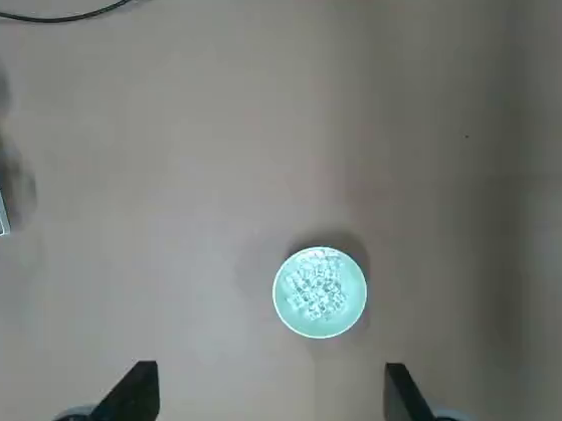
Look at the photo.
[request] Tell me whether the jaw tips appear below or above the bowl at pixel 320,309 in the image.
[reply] Below.
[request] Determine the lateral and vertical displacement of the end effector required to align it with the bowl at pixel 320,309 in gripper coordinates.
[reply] Right 4.1 centimeters, then down 10.8 centimeters.
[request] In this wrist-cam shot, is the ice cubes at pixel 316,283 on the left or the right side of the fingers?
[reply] Right.
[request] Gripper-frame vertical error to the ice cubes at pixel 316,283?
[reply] Down 6.7 centimeters.
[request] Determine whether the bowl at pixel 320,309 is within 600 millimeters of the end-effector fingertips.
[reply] Yes.
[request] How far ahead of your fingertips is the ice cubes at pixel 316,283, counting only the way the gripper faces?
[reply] About 43.4 centimeters.
